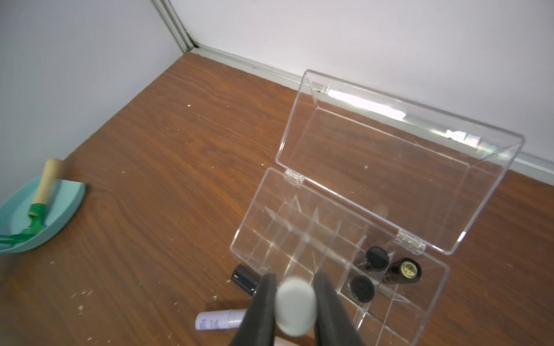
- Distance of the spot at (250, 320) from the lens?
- Approx. 6 cm.
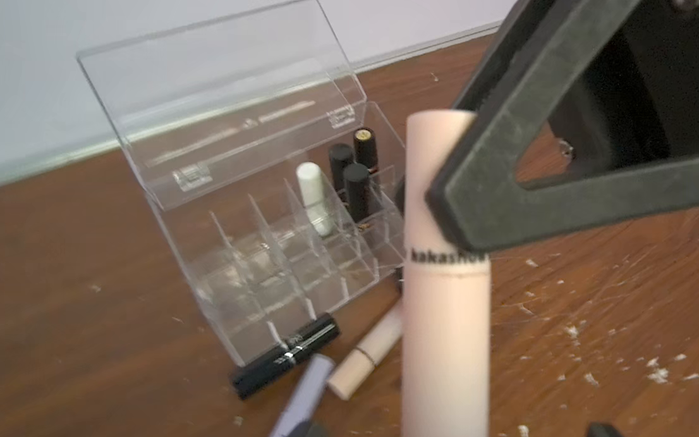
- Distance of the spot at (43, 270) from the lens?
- Approx. 43 cm.
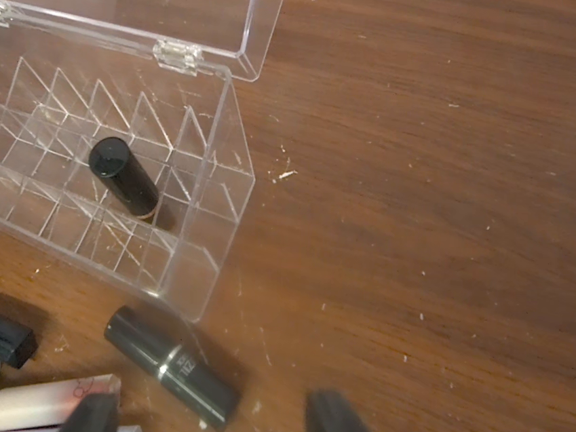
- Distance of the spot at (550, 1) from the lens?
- Approx. 33 cm.
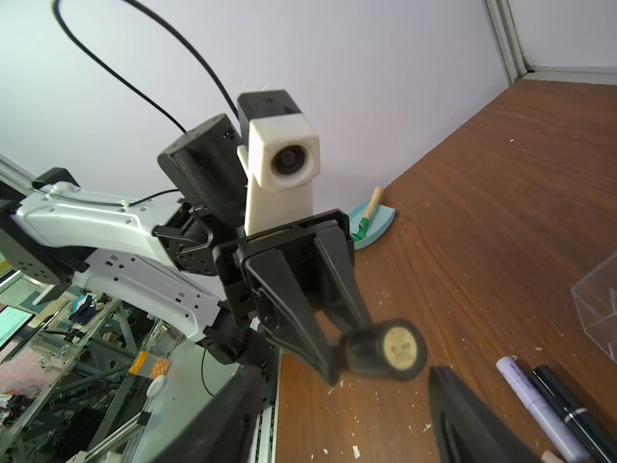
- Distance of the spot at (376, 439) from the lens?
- Approx. 31 cm.
